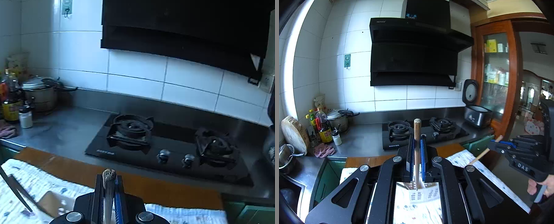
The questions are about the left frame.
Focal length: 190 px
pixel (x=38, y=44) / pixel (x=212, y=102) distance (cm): 113.4
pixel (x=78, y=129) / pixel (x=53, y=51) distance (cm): 56.2
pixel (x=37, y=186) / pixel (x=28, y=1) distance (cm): 117.4
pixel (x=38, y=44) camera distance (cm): 106.8
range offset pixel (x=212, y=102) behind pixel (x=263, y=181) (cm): 35.0
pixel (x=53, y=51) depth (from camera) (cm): 107.4
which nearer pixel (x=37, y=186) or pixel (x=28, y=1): pixel (x=37, y=186)
